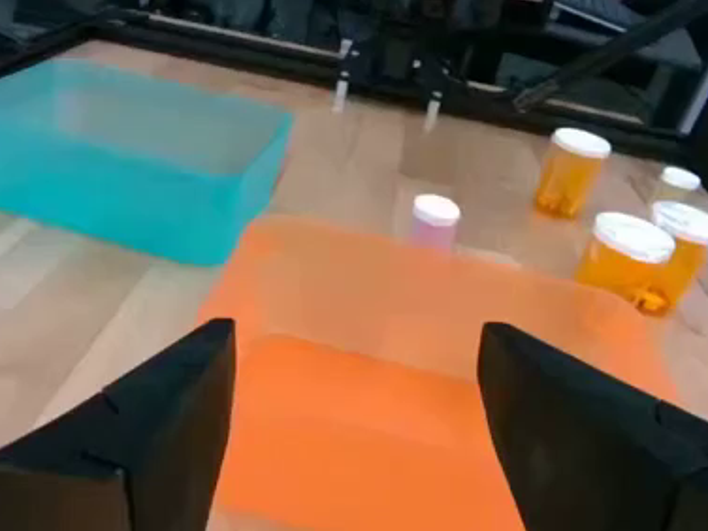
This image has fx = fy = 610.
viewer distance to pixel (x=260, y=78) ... 28.1 in
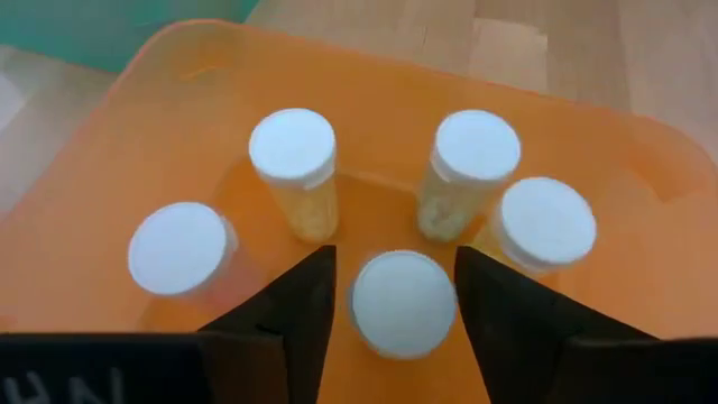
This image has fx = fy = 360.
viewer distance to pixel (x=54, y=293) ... 6.1 in
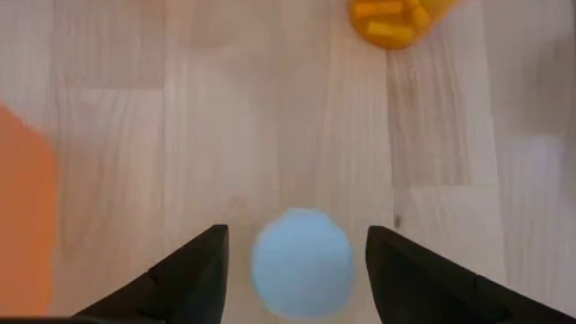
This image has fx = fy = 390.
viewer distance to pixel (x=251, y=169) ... 6.3 in
